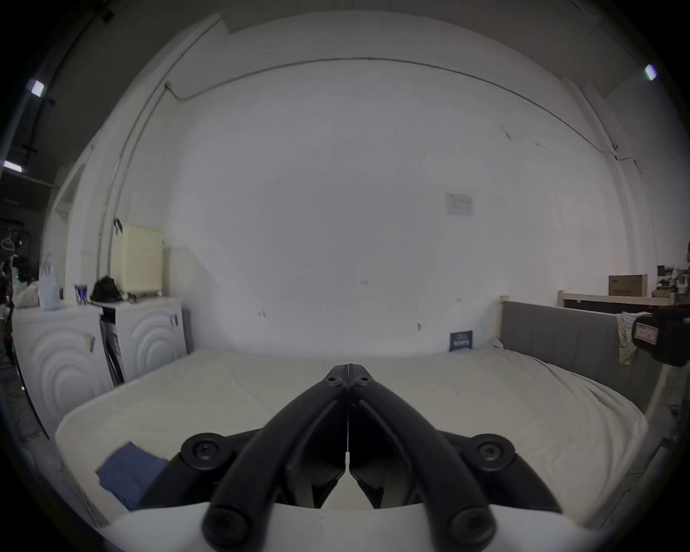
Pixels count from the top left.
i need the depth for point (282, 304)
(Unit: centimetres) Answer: 120.9 centimetres.
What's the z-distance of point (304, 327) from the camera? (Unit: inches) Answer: 47.2 inches.
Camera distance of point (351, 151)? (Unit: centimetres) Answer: 121.8 centimetres.
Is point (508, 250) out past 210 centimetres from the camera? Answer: No.
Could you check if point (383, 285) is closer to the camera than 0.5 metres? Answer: No.
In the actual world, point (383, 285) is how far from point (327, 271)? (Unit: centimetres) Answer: 34.0 centimetres.
